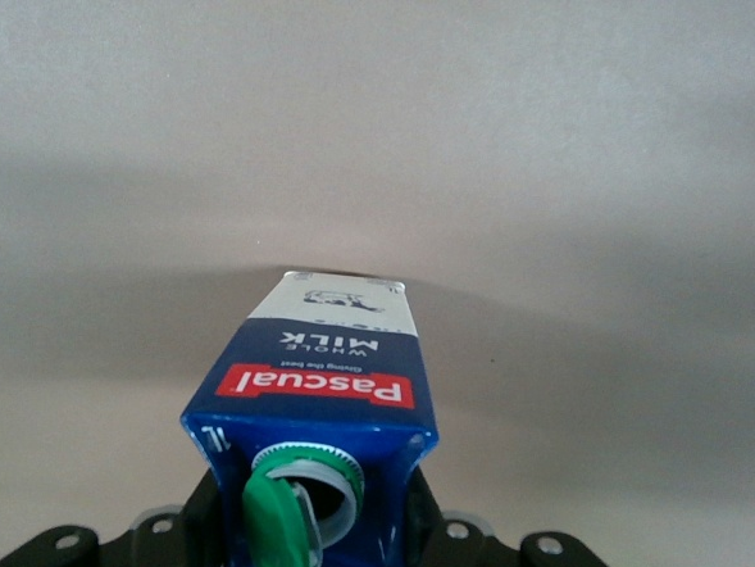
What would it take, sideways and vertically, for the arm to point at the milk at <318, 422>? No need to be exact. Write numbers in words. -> right zero centimetres and up four centimetres
